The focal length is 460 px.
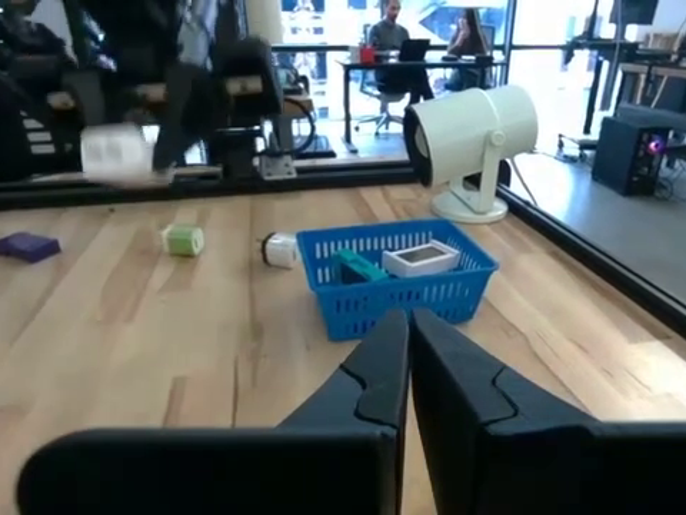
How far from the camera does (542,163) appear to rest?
3.693 m

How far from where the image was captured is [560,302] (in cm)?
42.4

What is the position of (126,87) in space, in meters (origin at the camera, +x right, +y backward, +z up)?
(-0.160, -0.352, 0.126)

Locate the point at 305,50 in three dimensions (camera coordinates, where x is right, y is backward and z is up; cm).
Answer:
(-29.2, -366.7, 162.9)

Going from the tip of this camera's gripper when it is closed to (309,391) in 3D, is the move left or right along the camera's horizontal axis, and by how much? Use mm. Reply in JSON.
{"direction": "left", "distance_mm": 41}

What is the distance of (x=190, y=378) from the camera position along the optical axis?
350 mm

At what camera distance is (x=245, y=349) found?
37.7cm

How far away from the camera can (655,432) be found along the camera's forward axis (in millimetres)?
34

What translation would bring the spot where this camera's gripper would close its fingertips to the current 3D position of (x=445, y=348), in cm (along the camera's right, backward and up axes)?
(0.1, 2.7, 0.1)

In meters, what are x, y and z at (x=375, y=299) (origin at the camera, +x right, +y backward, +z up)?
(0.026, -0.362, -0.033)

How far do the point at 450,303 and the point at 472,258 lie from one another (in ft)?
0.169

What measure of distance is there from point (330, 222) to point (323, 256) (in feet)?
0.548

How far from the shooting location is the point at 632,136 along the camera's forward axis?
2883 millimetres

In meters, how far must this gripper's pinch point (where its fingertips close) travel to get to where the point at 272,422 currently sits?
0.229

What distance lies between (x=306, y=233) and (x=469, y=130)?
254 mm

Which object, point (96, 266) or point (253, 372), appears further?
point (96, 266)

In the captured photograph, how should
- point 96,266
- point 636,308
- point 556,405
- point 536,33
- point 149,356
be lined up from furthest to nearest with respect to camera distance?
1. point 536,33
2. point 96,266
3. point 636,308
4. point 149,356
5. point 556,405

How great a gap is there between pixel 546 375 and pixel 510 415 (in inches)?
12.44

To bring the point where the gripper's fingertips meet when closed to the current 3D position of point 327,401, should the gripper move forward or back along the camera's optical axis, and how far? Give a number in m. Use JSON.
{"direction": "back", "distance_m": 0.044}

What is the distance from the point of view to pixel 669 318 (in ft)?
1.263

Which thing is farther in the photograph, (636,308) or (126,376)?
(636,308)

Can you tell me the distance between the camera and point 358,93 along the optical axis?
11.988ft

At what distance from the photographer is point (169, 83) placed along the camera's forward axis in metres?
0.329

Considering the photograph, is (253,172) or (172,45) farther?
(253,172)

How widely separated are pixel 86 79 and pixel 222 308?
20.9cm

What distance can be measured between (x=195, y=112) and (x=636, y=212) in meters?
3.072

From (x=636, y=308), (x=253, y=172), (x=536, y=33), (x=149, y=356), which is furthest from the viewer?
(x=536, y=33)
